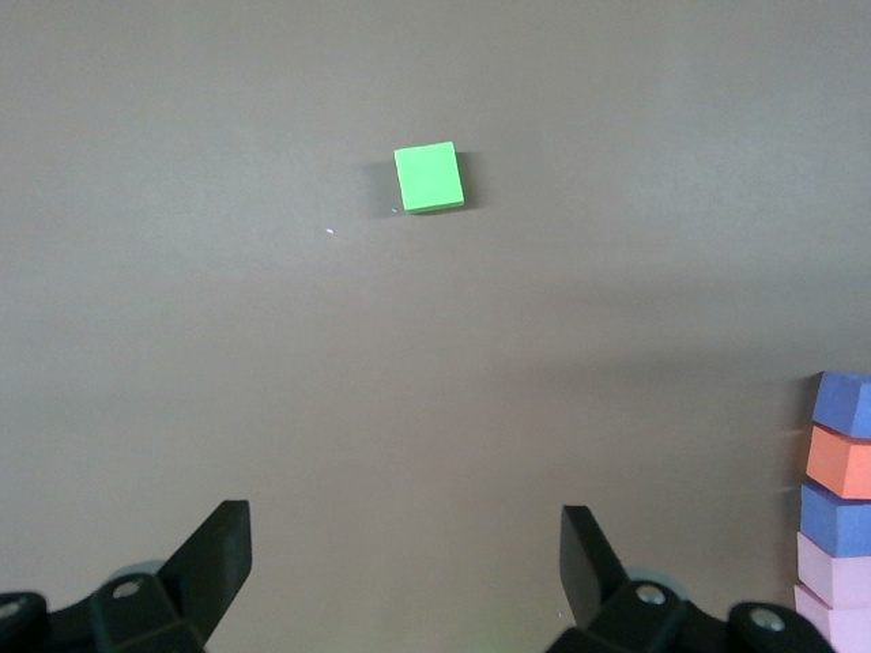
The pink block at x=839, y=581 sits 58.9 cm from the camera.
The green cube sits 52.2 cm from the camera.
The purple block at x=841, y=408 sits 57.3 cm from the camera.
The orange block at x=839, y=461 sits 57.9 cm from the camera.
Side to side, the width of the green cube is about 5.8 cm.
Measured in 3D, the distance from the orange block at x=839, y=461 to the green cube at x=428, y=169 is 55.0 cm.
